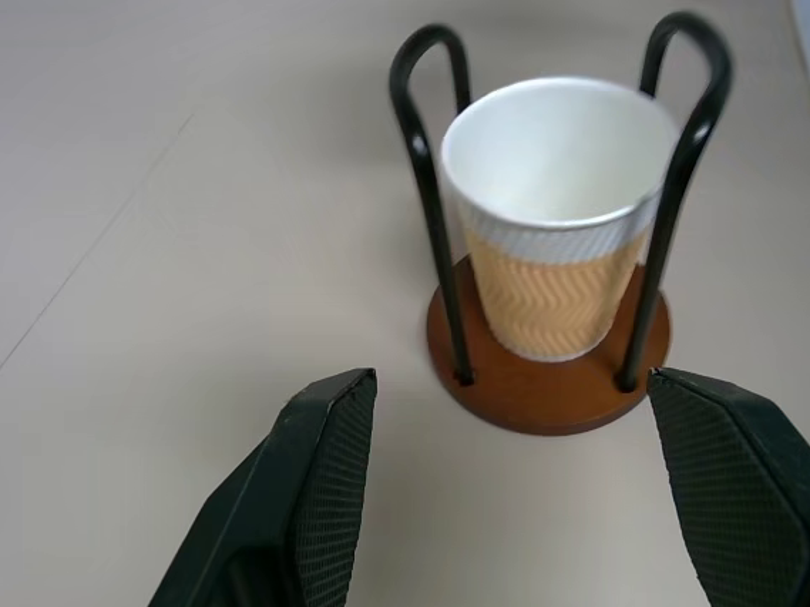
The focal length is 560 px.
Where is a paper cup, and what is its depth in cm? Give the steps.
Pixel: (554, 163)
Endpoints: (500, 342), (578, 79)
Span in pixels = sqrt((578 - 500)^2 + (342 - 79)^2) = 274 px
Actual span ≈ 10.2 cm
Depth = focal length * actual span / span in pixels = 560 * 10.2 / 274 = 20.8 cm
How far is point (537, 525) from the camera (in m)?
0.202
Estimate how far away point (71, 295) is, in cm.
30.0
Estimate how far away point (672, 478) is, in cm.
9.6
